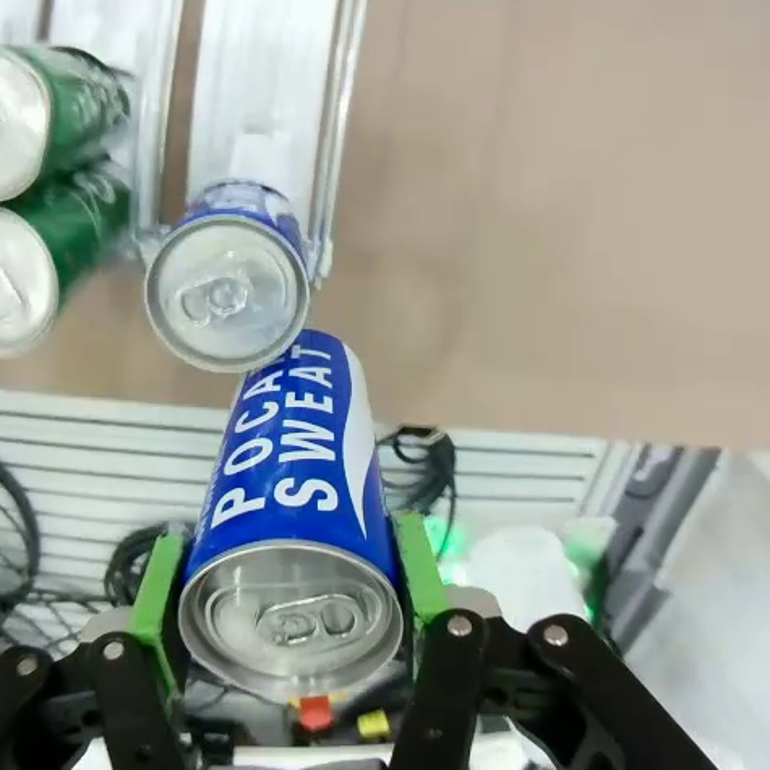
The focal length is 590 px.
(1) teleop here, will the blue Pocari Sweat can at (289, 479) fit between the pads at 3 centimetres open? True or false?
Solution: false
(2) distance from camera to the blue Pocari Sweat can at (289, 479)? A rough figure will do.
Solution: about 13 centimetres
